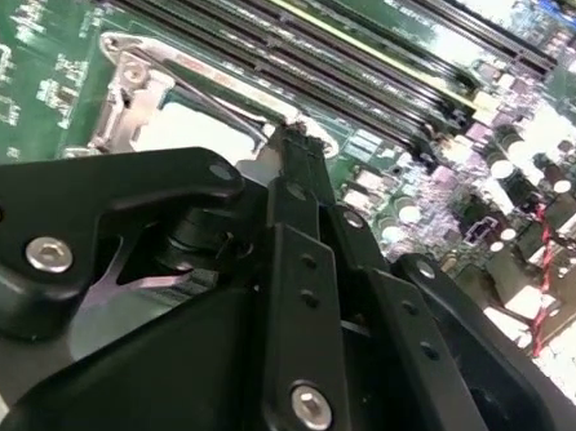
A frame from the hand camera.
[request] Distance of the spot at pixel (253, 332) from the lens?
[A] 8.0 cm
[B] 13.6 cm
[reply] A
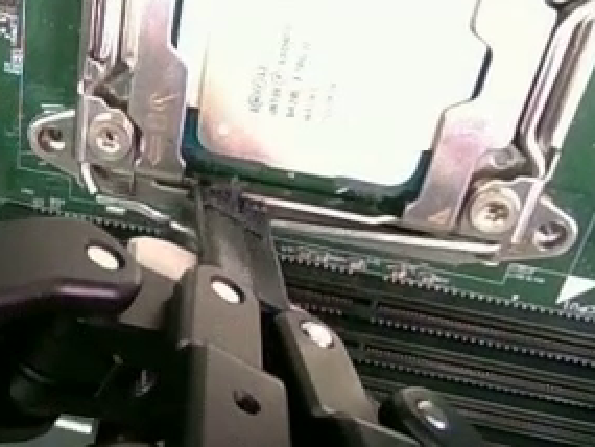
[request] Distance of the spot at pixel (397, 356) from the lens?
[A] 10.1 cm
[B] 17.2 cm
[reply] B
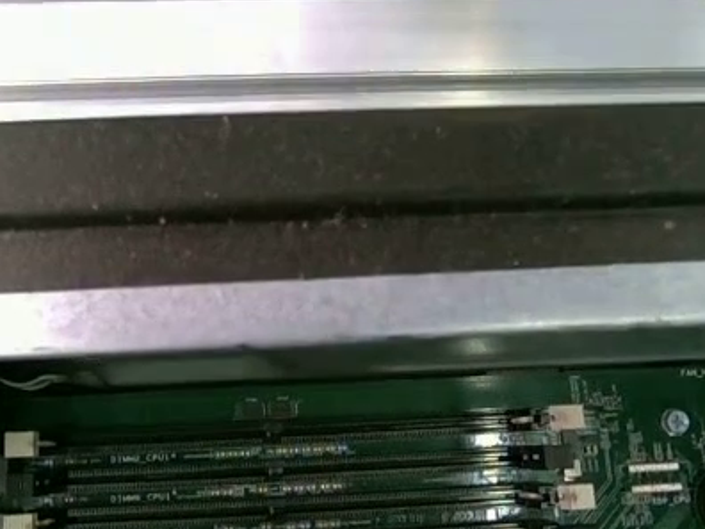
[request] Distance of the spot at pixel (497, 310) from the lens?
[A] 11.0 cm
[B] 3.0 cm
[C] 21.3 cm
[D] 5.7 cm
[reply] D
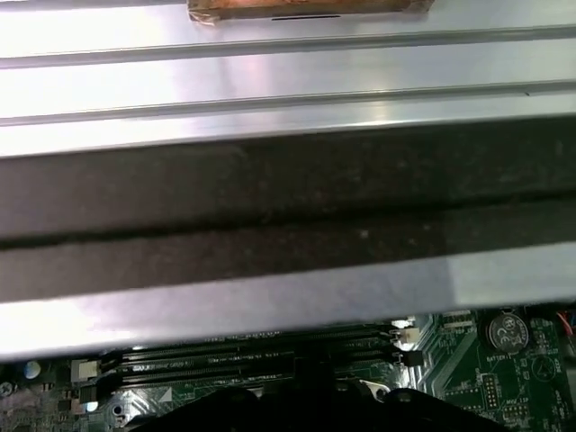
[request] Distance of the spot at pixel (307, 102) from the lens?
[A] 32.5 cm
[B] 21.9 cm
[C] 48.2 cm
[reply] B
